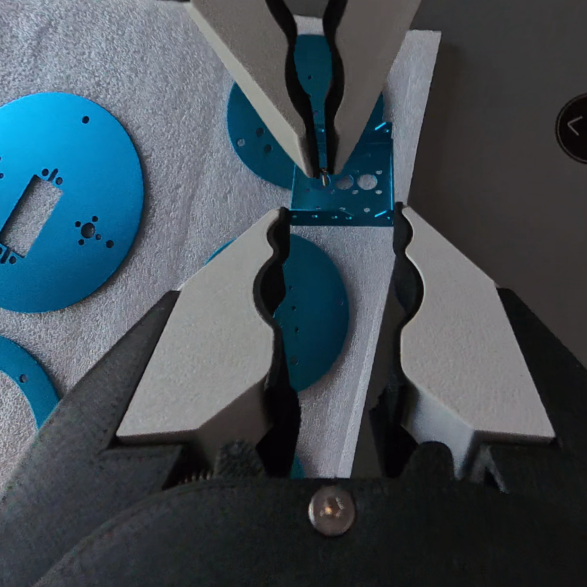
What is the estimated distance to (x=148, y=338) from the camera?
8.8cm

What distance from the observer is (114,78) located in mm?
209

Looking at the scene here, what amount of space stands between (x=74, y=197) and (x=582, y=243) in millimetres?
255

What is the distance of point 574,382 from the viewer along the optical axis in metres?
0.067

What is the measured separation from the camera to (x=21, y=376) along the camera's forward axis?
0.226 meters

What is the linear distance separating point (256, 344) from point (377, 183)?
0.316ft

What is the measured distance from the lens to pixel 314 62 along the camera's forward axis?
0.179 m

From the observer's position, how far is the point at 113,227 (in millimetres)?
210

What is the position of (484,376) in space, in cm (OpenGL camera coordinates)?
(3.7, -1.5, -7.0)

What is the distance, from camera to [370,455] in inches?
7.24

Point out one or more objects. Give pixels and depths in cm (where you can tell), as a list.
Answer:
- white foam sheet [86, 46]: 21.3 cm
- small blue disc [253, 135]: 18.8 cm
- small metal screw [325, 180]

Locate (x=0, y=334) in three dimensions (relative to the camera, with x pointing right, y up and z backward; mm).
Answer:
(-152, -18, -230)

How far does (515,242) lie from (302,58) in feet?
0.455

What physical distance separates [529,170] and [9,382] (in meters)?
0.284

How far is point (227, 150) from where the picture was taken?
0.195 meters
